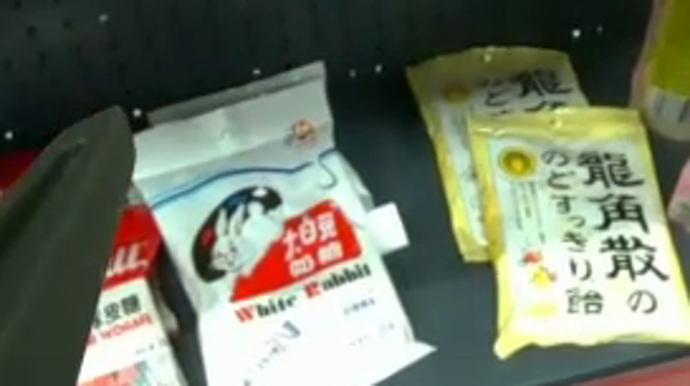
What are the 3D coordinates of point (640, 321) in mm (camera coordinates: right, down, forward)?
(189, 82, 518)

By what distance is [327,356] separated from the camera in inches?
20.00

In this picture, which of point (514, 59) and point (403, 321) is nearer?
point (403, 321)

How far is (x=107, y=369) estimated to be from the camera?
1.641 ft

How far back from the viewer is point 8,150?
2.106 feet

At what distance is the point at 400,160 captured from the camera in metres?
0.618

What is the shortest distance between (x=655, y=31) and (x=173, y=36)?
342 mm

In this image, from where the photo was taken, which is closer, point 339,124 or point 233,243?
point 233,243

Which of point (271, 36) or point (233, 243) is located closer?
point (233, 243)

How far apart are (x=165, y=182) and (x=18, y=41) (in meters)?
0.151

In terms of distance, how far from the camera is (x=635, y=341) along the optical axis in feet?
1.708

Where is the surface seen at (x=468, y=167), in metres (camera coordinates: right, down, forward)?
(0.090, -0.018, 0.591)

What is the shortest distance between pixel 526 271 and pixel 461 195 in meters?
0.080

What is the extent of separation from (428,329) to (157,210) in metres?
0.190

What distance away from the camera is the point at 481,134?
598 mm

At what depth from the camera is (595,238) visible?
0.544 meters

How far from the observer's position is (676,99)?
58.4 centimetres

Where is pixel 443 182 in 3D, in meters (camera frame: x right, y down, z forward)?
(0.073, -0.007, 0.602)

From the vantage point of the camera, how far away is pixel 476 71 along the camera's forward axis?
65.1 cm

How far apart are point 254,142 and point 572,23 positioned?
29.2 centimetres

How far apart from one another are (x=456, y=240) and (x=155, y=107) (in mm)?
255
